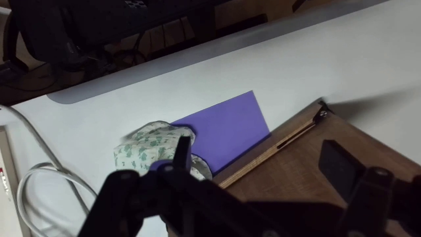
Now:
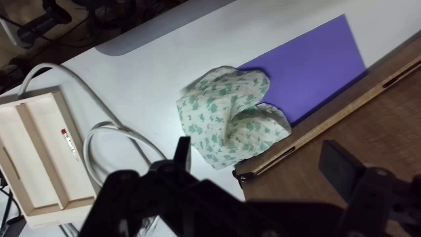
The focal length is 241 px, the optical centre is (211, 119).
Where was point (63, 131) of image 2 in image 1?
[0, 169]
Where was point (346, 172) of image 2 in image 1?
on the gripper
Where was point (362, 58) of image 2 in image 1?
[266, 124]
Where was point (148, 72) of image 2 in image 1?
[92, 121]
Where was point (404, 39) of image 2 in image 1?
[295, 113]
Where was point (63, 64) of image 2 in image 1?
[13, 107]
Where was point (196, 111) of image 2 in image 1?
[129, 159]
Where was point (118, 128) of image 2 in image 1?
[57, 170]
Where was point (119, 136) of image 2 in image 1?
[57, 177]
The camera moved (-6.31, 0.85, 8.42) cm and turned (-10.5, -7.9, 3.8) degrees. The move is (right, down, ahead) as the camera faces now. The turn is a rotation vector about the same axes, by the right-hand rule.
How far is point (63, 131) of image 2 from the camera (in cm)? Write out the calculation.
In image 1: (0, 169)
Lens distortion: small
With the camera's turn undone = (0, 169) rotated by (10.5, 7.9, -3.8) degrees = (58, 133)
Parallax in x = 58 - 63 = -5 px, too small to triangulate
Depth ~ 49.1 cm
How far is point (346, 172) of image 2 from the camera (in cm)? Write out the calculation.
In image 1: it moves with the camera, so can't triangulate
Depth ~ 13.0 cm
